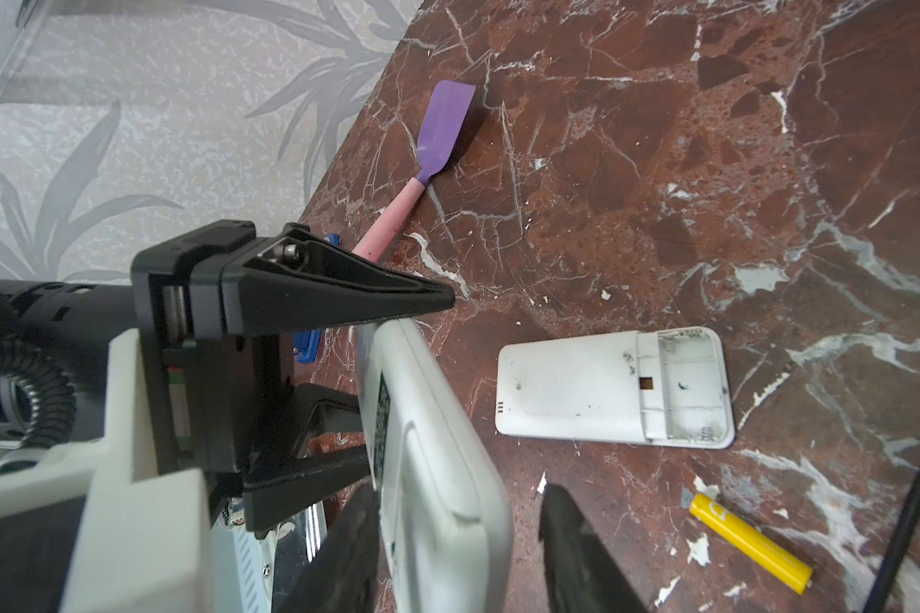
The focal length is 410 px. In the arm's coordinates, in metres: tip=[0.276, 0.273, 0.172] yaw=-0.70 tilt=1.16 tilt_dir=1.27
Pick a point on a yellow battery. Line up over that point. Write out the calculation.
Yellow battery: at (711, 512)
Going straight down, the gripper lands at: (449, 503)
Offset right in the picture ≈ 0.019 m
Offset up in the picture ≈ 0.000 m
Picture right, in the arm's axes = (cos(yaw), sin(yaw)) = (cos(-0.70), sin(-0.70)) = (0.765, -0.644)
Picture up, in the arm's axes = (-sin(yaw), cos(yaw)) = (0.644, 0.765)
Move = offset right · picture right + offset up · picture up = 0.019 · (0.765, -0.644) + 0.000 · (0.644, 0.765) = (0.015, -0.012) m
New position = tip + move = (0.276, 0.273) + (0.015, -0.012) = (0.291, 0.261) m
Distance to move = √(0.015² + (-0.012)²) = 0.019 m
Lined up before moving (within 0.02 m)? 0.019 < 0.02, so yes
